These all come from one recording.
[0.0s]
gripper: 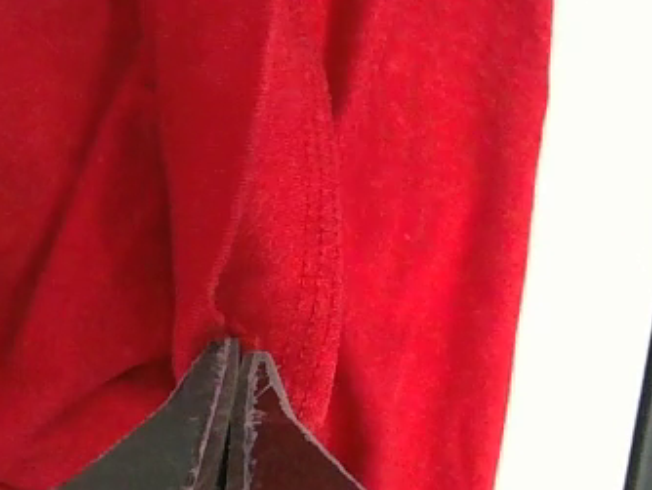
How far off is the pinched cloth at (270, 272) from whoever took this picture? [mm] 164mm.
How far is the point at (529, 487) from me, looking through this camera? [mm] 272mm.
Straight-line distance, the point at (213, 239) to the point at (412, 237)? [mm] 72mm.
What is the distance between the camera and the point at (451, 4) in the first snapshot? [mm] 209mm.
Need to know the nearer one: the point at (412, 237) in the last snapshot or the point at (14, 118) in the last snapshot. The point at (14, 118) in the last snapshot.
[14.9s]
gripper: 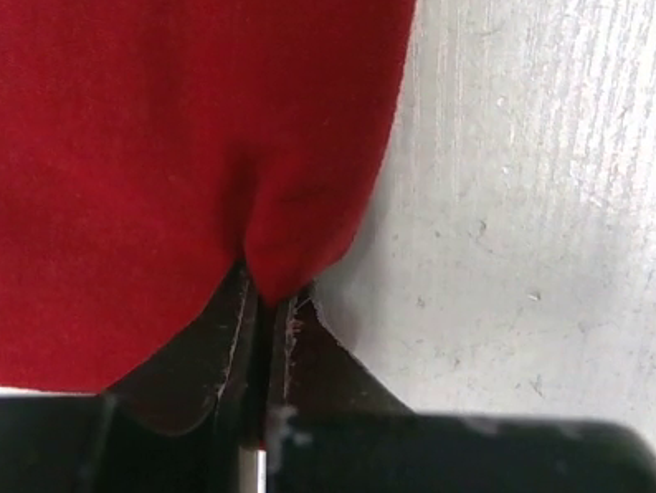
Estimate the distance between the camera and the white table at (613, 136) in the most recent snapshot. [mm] 127mm.
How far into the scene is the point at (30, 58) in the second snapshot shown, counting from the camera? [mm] 124mm.
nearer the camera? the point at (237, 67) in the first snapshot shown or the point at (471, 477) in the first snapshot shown The point at (237, 67) in the first snapshot shown.
